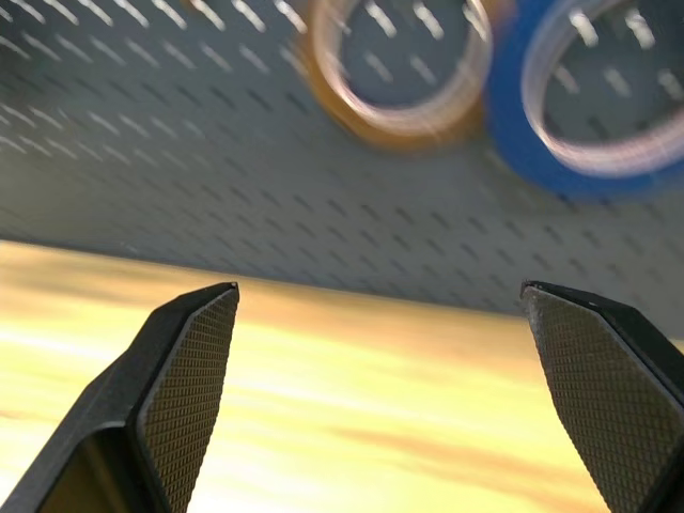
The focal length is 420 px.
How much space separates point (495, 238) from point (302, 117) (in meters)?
0.15

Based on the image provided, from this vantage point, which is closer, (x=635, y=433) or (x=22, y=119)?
(x=635, y=433)

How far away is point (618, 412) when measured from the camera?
6.9cm

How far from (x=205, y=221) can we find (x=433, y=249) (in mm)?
189

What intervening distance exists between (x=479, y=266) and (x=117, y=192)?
30.4 cm

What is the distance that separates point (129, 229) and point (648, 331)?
15.73 inches

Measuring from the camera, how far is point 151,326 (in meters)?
0.07

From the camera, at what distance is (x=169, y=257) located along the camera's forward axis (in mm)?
394

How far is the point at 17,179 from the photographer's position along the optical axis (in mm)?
373

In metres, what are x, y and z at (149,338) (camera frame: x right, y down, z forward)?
(-0.032, 0.014, 0.071)

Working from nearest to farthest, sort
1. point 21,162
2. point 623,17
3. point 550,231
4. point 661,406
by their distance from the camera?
point 661,406 → point 623,17 → point 550,231 → point 21,162

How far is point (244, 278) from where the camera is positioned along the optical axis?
379 millimetres

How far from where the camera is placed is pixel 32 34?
0.27 m

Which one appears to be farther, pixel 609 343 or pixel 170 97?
pixel 170 97

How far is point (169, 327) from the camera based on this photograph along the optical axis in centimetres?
7.3

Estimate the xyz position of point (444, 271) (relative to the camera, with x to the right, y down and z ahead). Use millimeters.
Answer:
(81, 14, 321)

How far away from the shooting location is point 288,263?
1.176ft

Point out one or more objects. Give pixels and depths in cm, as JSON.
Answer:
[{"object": "blue tape", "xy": [597, 108], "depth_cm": 22.2}]
